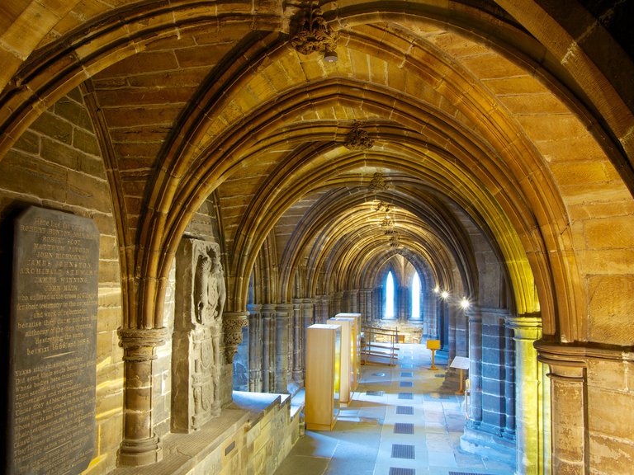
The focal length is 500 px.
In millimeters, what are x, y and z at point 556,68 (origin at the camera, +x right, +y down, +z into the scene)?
(1441, -1020, 3008)

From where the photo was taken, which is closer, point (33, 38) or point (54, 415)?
point (33, 38)

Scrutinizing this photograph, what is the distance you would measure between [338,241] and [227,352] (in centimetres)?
1032

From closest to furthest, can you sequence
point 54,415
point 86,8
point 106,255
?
point 86,8
point 54,415
point 106,255

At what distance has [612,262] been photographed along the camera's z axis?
157 inches

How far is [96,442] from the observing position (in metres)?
4.68

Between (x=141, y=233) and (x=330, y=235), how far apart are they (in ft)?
34.7

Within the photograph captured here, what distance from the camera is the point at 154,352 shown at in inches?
212

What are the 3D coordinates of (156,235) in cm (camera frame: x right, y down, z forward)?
(-174, -2, 536)

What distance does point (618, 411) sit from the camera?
3895mm

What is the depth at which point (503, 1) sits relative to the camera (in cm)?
193

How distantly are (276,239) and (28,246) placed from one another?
27.8ft

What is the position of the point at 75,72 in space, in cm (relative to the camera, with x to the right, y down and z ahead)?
(-172, -118, 353)

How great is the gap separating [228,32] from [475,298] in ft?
24.4

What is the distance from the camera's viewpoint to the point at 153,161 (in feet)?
17.3

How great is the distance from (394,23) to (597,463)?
12.5 ft

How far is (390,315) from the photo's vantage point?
39581 mm

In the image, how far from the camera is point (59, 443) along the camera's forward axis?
3953 millimetres

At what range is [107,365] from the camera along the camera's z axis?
4.89 metres

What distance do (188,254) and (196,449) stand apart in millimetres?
2351

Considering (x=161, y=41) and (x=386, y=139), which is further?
(x=386, y=139)

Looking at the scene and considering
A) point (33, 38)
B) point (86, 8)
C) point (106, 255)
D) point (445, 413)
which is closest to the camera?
point (33, 38)

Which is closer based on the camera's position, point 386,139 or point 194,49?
point 194,49
